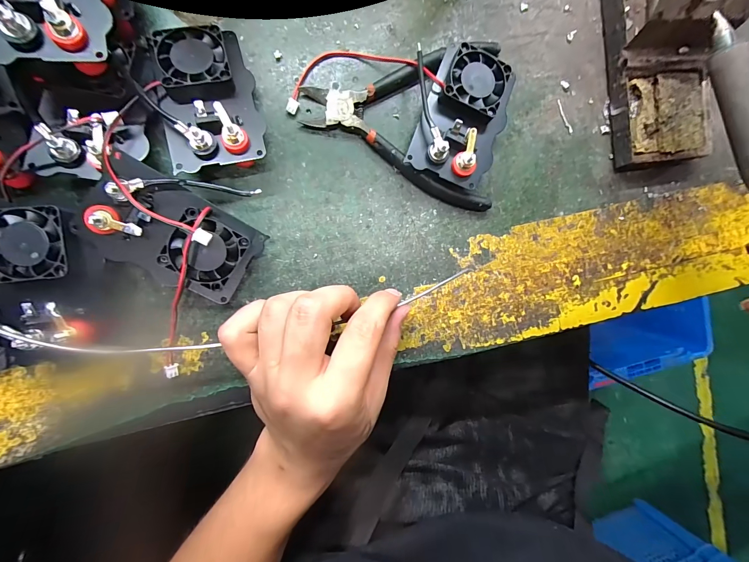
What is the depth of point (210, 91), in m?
0.186
